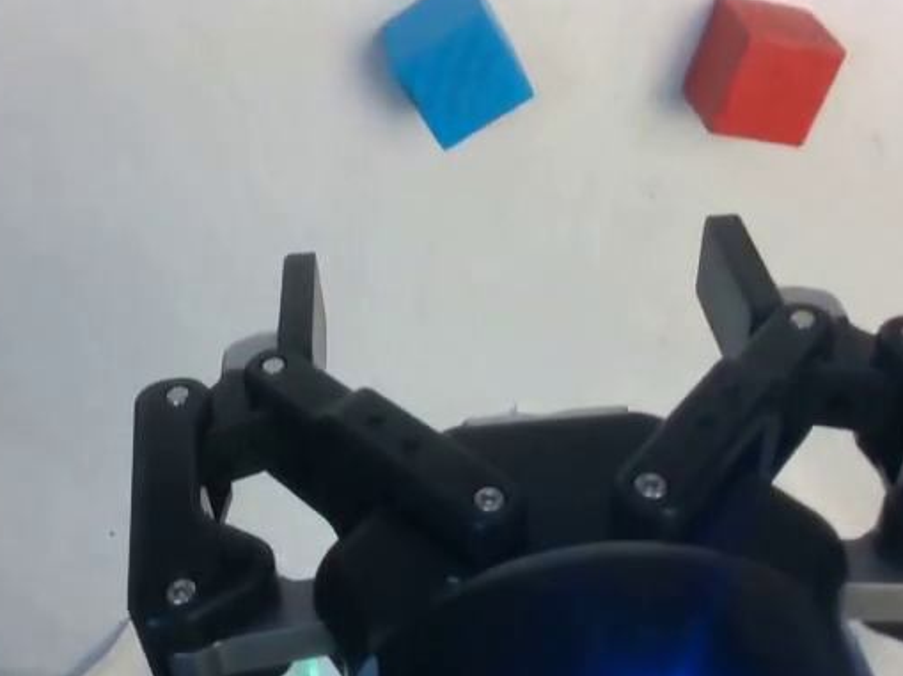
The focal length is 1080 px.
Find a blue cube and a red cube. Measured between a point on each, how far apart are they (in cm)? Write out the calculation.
Blue cube: pixel (456, 59), depth ≈ 48.4 cm
Red cube: pixel (763, 71), depth ≈ 50.2 cm
Difference across the image ≈ 14.3 cm
Depth difference = 50.2 − 48.4 = 1.8 cm
Distance = √(difference across the image² + depth difference²) = √(14.3² + 1.8²) = 14.4 cm
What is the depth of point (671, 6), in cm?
52.8
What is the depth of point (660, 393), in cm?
69.2
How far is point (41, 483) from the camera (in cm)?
70.8
